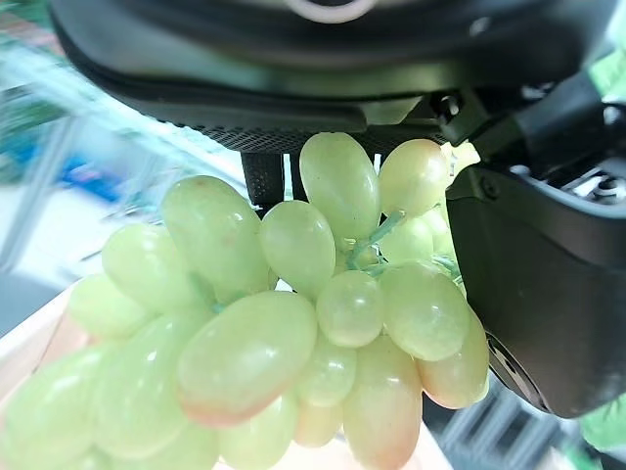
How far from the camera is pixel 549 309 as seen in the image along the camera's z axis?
8.2 cm

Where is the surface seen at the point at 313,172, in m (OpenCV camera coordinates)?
(-0.005, -0.024, 0.098)

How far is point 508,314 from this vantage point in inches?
3.64

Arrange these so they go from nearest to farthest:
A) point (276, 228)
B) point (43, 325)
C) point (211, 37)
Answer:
point (211, 37) → point (276, 228) → point (43, 325)

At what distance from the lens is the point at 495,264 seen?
3.12 inches

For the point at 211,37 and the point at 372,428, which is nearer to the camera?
the point at 211,37

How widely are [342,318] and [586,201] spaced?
6.3cm

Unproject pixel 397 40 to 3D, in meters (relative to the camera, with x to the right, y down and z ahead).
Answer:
(0.014, -0.041, 0.061)

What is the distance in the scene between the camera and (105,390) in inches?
2.52

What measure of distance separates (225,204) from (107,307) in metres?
0.044

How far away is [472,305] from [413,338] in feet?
0.080

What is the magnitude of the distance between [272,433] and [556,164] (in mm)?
120

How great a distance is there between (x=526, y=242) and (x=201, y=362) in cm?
8.2

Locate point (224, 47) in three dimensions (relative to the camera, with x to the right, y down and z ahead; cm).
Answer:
(-2.2, -4.2, 6.4)

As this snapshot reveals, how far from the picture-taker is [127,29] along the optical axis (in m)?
0.063

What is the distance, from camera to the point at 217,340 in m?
0.074

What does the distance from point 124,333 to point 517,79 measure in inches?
4.68

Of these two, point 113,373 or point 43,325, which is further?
point 43,325

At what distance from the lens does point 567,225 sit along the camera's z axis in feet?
0.219

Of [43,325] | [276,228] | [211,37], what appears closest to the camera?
[211,37]

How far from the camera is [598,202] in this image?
2.72 inches

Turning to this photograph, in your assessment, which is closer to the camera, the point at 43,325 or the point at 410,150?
the point at 410,150

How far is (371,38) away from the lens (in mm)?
61
